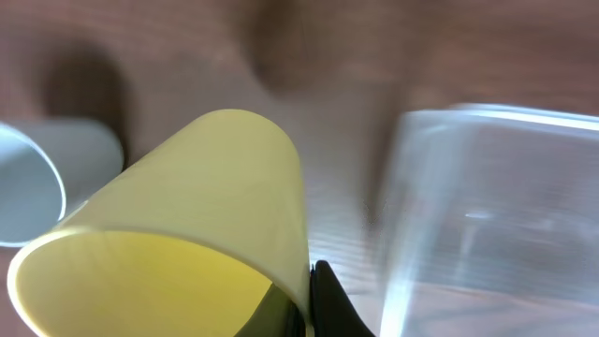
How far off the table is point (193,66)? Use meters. 0.00 metres
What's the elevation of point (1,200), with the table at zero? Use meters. 0.06 metres
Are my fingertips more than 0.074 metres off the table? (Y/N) Y
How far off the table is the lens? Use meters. 0.25 metres
